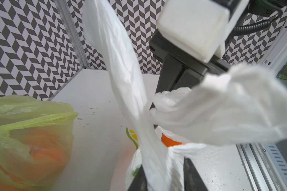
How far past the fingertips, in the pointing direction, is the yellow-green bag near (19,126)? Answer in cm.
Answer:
12.7cm.
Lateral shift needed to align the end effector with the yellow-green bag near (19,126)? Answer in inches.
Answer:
Just about 10.9in left.
